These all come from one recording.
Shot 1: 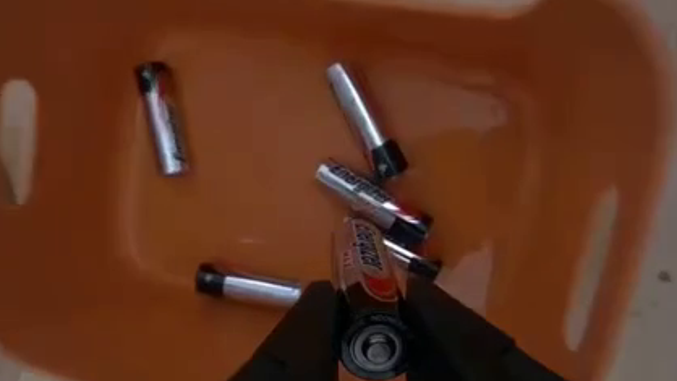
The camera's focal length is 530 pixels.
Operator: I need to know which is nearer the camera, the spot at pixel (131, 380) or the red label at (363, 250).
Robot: the red label at (363, 250)
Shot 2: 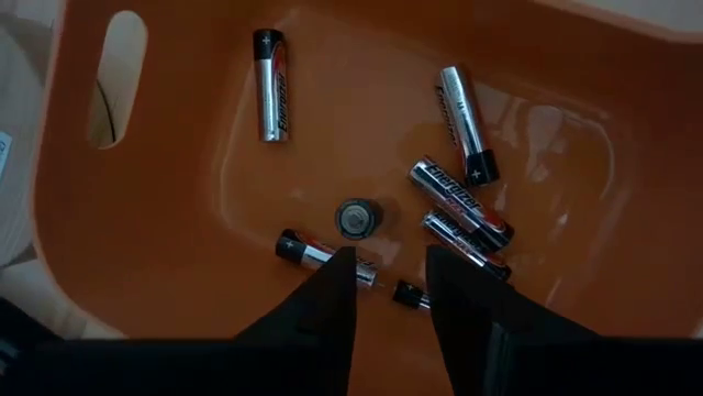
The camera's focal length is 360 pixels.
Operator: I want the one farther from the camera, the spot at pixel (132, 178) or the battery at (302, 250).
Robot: The battery at (302, 250).
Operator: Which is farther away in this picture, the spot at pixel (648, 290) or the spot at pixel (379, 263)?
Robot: That would be the spot at pixel (379, 263).
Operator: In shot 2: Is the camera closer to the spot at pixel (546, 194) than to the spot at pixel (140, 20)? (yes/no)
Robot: no
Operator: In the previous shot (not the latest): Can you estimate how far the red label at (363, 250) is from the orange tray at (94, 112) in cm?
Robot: About 15.3 cm, straight-line.
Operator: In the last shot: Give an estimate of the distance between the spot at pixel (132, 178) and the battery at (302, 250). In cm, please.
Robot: Roughly 7.5 cm.
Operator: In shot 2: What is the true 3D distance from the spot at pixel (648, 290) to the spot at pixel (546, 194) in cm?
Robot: Around 4.9 cm, point to point.
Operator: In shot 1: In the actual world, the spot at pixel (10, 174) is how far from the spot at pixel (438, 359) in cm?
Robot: About 19.1 cm.
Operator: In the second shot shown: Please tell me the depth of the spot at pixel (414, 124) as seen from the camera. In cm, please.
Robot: The spot at pixel (414, 124) sits about 15.7 cm away.
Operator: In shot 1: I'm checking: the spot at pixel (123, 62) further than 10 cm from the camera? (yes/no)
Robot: yes
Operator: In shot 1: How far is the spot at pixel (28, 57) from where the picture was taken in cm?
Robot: The camera is 18.1 cm from the spot at pixel (28, 57).
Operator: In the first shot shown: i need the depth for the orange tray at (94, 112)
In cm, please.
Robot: That's 21.8 cm.
